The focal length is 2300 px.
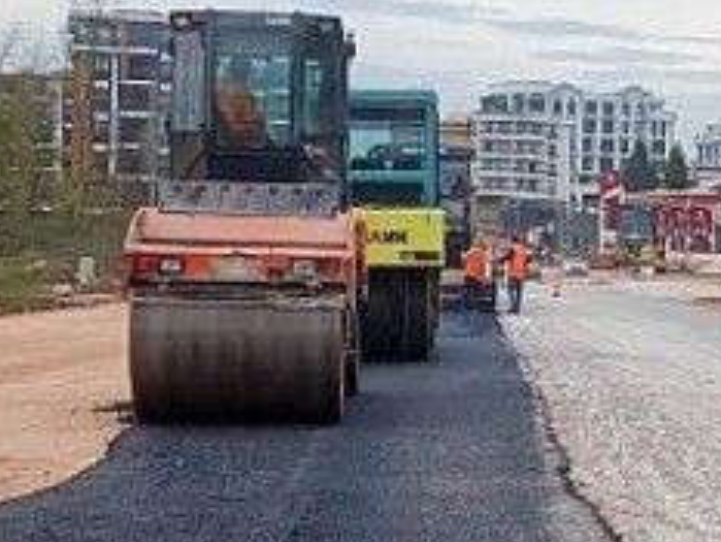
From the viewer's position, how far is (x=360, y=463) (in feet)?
53.0

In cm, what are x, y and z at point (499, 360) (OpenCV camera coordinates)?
(179, 116, 2960)

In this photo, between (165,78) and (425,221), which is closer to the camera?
(165,78)

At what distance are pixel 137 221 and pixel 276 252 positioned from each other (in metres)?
1.27

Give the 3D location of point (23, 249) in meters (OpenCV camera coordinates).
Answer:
(-9.07, -0.59, 62.38)

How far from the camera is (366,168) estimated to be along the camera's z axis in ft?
97.6

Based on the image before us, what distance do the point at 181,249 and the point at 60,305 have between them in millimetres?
30867

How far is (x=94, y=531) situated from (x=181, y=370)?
5972 millimetres

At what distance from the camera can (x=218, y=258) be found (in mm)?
18142

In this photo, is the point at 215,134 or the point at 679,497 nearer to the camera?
the point at 679,497

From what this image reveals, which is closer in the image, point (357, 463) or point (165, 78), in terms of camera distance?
point (357, 463)

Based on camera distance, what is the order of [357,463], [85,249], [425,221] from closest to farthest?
[357,463], [425,221], [85,249]

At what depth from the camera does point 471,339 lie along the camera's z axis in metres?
36.0

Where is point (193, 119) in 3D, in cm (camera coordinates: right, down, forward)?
(-148, -134, 2043)

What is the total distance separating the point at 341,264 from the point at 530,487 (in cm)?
403

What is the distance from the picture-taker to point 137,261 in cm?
1816

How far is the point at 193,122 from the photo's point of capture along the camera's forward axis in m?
20.4

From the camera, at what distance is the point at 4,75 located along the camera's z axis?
231 feet

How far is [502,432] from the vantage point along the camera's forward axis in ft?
61.3

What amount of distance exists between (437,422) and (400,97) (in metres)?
12.0

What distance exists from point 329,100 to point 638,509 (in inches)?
308

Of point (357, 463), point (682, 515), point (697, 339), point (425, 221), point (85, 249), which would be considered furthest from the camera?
point (85, 249)

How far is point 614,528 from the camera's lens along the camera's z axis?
12.8 metres
